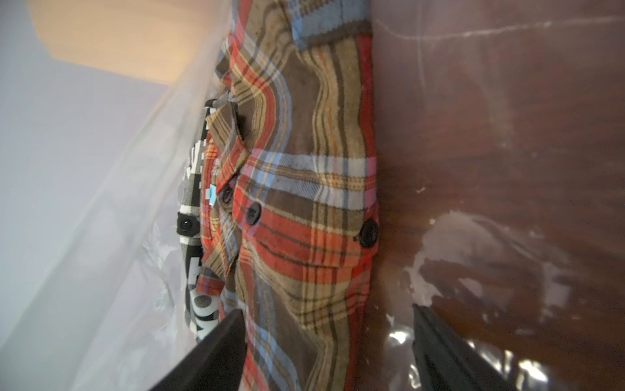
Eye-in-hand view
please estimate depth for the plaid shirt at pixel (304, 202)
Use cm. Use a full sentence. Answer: The z-distance from the camera to the plaid shirt at pixel (304, 202) is 9.1 centimeters.
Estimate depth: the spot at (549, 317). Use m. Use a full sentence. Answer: The distance from the camera to the spot at (549, 317) is 0.067 meters.
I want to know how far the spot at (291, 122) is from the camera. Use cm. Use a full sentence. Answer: In camera coordinates, the spot at (291, 122) has a depth of 10.0 centimeters.
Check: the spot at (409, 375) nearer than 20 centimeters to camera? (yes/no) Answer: Yes.
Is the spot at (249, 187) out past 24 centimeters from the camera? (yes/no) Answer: No.
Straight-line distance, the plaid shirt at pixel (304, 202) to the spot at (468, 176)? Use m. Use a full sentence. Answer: The distance of the plaid shirt at pixel (304, 202) from the spot at (468, 176) is about 0.065 meters.
